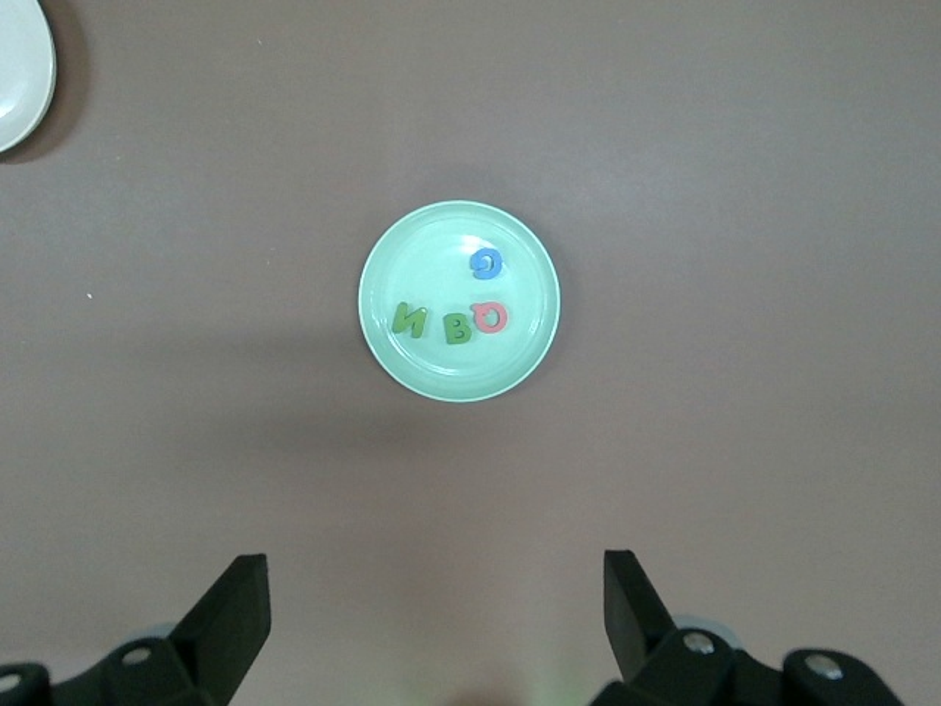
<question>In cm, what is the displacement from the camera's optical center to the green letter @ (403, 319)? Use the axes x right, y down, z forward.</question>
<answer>(-7.1, -3.6, 58.1)</answer>
